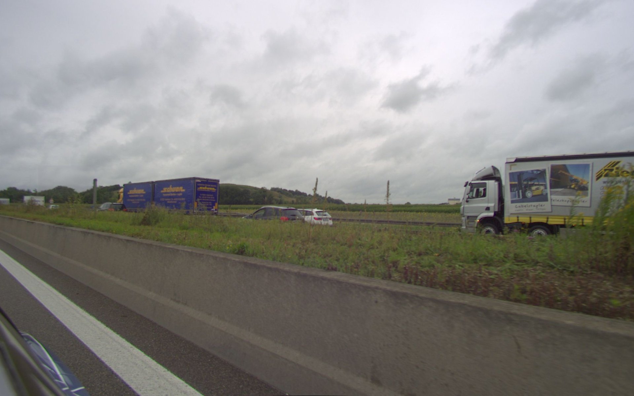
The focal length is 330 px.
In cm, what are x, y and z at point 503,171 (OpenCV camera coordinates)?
(926, -120, 1590)

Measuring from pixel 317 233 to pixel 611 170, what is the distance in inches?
147

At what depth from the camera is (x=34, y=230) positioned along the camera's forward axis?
970cm

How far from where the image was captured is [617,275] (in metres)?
2.43

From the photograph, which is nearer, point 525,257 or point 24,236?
point 525,257

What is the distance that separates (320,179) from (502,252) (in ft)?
7.97

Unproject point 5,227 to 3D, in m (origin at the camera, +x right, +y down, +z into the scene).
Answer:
(-12.52, 1.23, 13.43)

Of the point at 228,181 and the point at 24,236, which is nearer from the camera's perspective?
the point at 24,236

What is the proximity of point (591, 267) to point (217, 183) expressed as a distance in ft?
94.7

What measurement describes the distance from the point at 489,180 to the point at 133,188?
36.2m

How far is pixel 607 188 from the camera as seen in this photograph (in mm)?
2957

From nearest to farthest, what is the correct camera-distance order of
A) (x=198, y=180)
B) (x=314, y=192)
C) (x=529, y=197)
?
(x=314, y=192) < (x=529, y=197) < (x=198, y=180)

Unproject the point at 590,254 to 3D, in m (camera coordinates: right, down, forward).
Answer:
(2.76, 0.56, 3.27)

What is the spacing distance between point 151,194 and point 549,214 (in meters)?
34.0

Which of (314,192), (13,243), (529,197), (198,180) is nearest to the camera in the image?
(314,192)

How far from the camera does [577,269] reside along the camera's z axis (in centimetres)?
287

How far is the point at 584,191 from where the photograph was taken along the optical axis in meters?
2.95

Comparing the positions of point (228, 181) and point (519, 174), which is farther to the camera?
point (228, 181)

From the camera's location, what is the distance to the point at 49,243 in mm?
8063

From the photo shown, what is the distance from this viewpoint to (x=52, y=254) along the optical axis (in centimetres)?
762

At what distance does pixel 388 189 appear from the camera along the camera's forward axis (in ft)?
13.6

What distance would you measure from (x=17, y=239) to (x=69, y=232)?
6162 millimetres

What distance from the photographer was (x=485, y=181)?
16.4 meters
